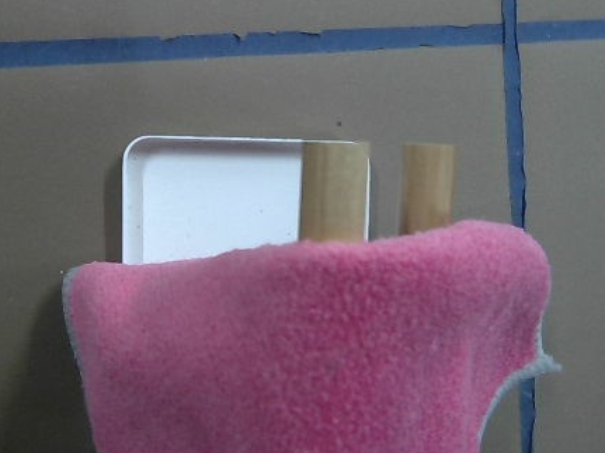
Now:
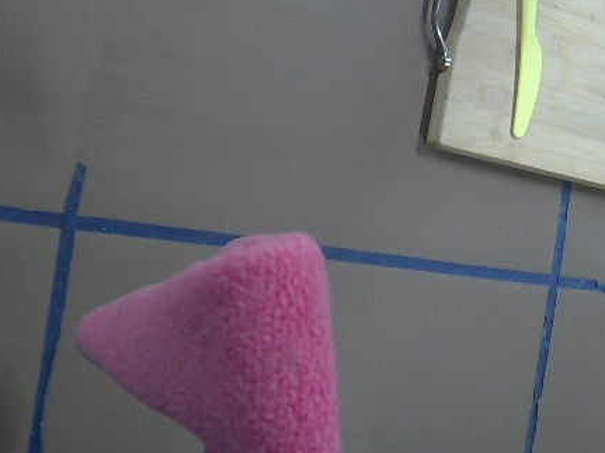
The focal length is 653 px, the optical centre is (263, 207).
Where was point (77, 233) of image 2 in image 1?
[522, 45]
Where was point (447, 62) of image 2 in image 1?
out of view
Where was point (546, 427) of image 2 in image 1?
out of view
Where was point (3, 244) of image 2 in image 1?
[445, 77]
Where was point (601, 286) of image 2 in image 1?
out of view
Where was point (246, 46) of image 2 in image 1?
out of view
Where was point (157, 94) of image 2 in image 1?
out of view
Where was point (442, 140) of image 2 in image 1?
out of view
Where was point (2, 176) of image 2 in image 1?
out of view
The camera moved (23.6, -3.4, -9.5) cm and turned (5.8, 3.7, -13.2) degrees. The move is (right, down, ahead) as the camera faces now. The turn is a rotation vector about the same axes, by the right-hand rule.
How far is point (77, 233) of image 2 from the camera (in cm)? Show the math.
In image 1: (522, 45)
Lens distortion: small
Without the rotation = (522, 45) rotated by (-5.8, -3.7, 13.2) degrees = (493, 172)
Parallax in x = 493 − 77 = 416 px
Pixels from centre = 493 − 263 = 230 px
Depth = (focal length × move right − pixels from centre × move ahead) / parallax = (653 × 23.6 − 230 × (-9.5)) / 416 = (15410.8 − (-2185)) / 416 = 17595.8 / 416 = 42.3 cm
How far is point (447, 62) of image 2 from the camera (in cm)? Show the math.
In image 1: out of view, so can't triangulate
Depth ≈ 49.7 cm
